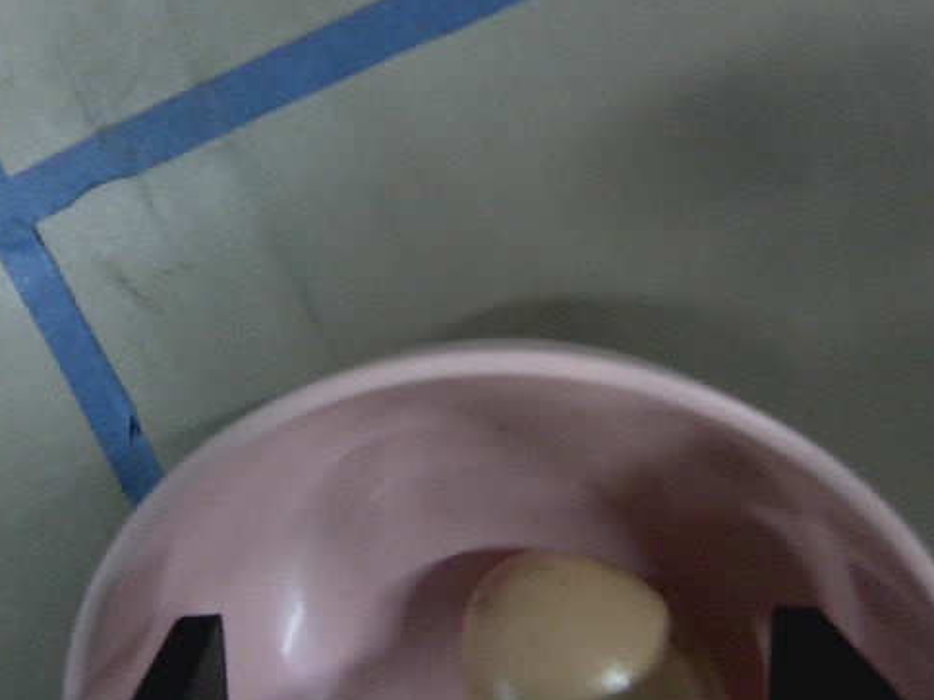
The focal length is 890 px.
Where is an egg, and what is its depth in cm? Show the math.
Position in the image: (584, 675)
Opposite edges: (463, 661), (708, 661)
Apparent size = 708 - 463 = 245 px
True size ≈ 4.3 cm
Distance = focal length × true size / apparent size = 890 × 4.3 / 245 = 15.6 cm
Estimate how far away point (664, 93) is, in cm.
15.9
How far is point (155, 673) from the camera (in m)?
0.125
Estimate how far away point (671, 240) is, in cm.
16.4
